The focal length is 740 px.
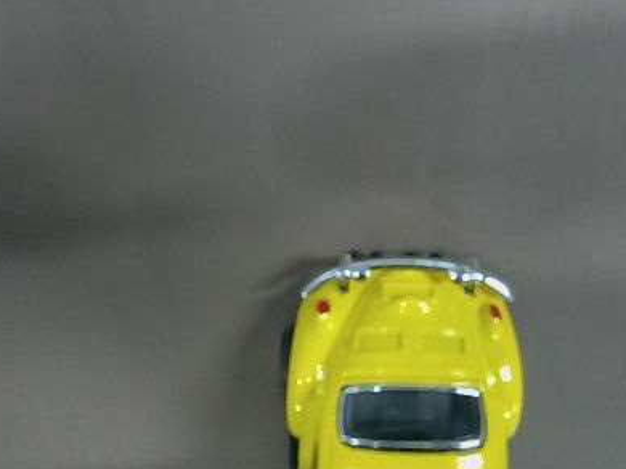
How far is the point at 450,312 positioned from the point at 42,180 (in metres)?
0.084

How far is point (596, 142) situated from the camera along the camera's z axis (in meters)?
0.147

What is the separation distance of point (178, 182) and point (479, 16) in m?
0.065

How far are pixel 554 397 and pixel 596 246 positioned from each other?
3.6cm

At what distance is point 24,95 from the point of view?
0.144m

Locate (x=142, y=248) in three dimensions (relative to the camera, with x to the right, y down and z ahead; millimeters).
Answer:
(-35, 3, 153)

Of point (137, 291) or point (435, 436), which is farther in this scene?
point (137, 291)

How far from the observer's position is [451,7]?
139mm

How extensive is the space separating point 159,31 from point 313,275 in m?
0.056

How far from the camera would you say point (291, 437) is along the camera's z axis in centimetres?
15.4

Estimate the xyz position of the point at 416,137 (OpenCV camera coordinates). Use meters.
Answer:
(0.020, -0.019, 0.146)

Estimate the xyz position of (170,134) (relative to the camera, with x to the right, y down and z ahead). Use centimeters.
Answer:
(-2.7, -1.9, 14.6)

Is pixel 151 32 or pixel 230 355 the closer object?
pixel 151 32

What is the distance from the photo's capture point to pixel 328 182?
149mm

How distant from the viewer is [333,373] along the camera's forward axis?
0.455ft

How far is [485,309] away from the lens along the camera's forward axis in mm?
145

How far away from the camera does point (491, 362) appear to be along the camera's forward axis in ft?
0.459

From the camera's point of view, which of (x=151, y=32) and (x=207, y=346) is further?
(x=207, y=346)

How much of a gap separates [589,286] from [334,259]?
0.055 meters

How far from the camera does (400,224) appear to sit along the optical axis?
0.152 m

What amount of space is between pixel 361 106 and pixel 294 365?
52mm
